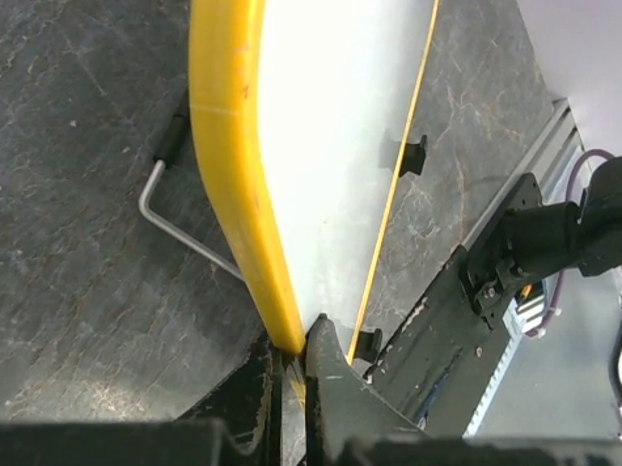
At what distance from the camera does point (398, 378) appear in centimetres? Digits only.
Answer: 36.8
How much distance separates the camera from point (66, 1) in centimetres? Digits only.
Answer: 24.0
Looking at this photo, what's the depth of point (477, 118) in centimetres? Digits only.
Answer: 51.8
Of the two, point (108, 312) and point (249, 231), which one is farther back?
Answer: point (108, 312)
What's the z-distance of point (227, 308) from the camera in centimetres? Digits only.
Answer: 27.6
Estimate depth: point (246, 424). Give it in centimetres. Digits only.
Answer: 7.7
